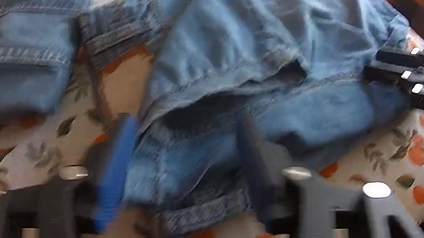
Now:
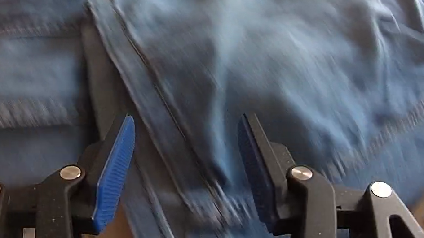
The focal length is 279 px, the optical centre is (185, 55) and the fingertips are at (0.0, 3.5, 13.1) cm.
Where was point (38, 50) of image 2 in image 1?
[37, 19]
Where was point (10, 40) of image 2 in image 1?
[15, 12]
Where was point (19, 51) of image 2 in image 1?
[22, 19]
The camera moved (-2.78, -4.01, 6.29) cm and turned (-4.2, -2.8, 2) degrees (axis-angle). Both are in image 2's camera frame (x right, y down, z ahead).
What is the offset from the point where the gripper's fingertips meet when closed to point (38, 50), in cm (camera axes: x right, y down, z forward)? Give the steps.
In image 1: (37, 19)
Lens distortion: too large to triangulate
Depth ≈ 16.1 cm
Right of the camera ≈ -9.4 cm
Down from the camera ≈ -0.3 cm
Offset = (right, down, depth) - fingertips = (-9.4, -0.3, 16.1) - (0.0, 3.5, 13.1) = (-9.4, -3.8, 3.0) cm
Between the fingers? no
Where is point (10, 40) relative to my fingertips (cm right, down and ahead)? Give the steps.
In image 1: (15, 12)
Lens distortion: too large to triangulate
Depth ≈ 16.1 cm
Right of the camera ≈ -11.8 cm
Down from the camera ≈ -1.0 cm
Offset = (right, down, depth) - fingertips = (-11.8, -1.0, 16.1) - (0.0, 3.5, 13.1) = (-11.8, -4.5, 3.0) cm
Between the fingers? no
